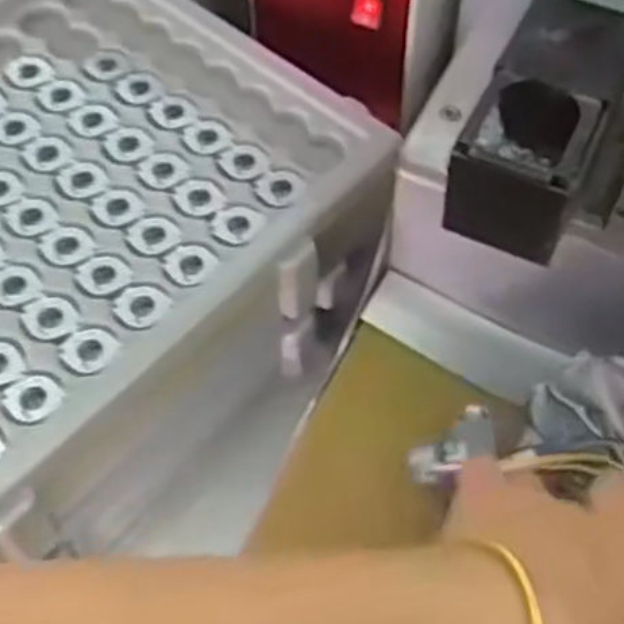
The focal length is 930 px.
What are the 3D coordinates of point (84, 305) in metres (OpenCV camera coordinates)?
(-0.120, -0.003, 0.500)

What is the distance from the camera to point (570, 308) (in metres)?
0.52

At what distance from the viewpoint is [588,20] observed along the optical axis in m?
0.41

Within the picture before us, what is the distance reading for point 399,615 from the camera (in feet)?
0.94

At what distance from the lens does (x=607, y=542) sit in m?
0.34

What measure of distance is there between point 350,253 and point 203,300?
0.12m

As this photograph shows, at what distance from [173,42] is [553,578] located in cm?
43.4

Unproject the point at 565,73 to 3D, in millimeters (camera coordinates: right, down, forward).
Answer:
(114, -107, 411)

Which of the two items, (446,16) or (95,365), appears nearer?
(95,365)

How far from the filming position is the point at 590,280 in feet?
1.60

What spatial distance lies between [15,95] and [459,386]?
32.4 centimetres

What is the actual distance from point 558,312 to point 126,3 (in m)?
0.35

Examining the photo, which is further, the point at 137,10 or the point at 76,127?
the point at 137,10

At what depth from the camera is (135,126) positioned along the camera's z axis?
1.861ft

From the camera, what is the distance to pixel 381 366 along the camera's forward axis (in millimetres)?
539

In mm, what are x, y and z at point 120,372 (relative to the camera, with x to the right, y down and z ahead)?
(-94, 29, 467)

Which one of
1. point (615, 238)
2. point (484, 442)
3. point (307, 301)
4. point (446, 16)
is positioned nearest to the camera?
point (615, 238)

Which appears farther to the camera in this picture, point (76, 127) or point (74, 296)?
point (76, 127)

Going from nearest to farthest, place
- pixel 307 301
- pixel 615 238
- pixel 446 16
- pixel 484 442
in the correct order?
pixel 615 238, pixel 484 442, pixel 307 301, pixel 446 16

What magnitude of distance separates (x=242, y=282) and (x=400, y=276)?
10.2 cm

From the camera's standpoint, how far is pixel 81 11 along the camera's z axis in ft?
2.05

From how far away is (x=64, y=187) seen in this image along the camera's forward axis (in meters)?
0.54

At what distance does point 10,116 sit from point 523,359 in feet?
1.11
